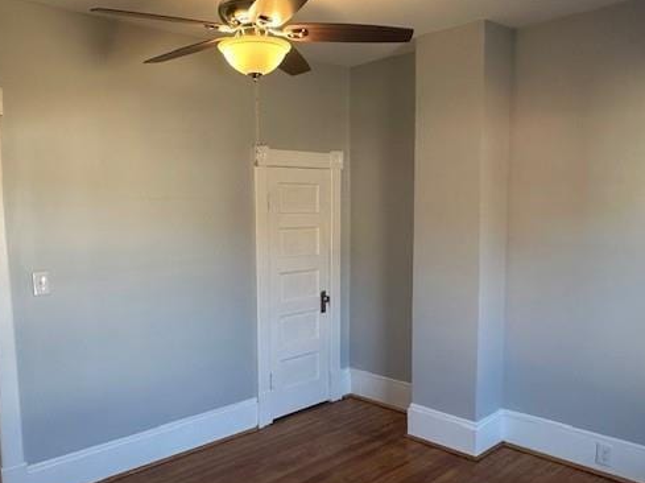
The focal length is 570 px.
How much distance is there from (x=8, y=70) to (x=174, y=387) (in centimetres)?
207

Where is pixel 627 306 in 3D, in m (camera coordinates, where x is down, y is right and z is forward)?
(0.38, 1.74, 3.31)

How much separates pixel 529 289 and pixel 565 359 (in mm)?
478

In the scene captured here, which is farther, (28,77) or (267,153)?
(267,153)

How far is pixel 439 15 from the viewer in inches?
131

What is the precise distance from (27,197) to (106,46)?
0.98 m

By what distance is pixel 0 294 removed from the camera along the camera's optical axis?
9.32 feet

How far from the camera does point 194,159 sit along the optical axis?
366cm

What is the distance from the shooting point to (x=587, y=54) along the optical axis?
341cm

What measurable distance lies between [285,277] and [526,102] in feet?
6.67

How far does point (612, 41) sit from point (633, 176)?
0.77 m

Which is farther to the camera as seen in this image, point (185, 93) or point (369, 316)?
point (369, 316)

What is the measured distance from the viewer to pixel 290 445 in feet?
12.5

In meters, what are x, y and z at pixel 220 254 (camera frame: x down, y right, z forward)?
(0.09, -0.69, 3.84)

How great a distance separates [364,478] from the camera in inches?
132

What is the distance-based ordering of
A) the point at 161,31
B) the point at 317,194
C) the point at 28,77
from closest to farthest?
1. the point at 28,77
2. the point at 161,31
3. the point at 317,194

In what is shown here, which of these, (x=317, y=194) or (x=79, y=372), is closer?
(x=79, y=372)

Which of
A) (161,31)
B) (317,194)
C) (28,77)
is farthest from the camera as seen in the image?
(317,194)

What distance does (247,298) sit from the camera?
4.01 metres

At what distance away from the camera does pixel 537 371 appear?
3.69 m

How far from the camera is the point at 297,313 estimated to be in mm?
4386

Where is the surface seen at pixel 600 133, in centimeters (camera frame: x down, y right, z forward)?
(-62, 160, 337)

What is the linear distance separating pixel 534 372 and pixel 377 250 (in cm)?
149
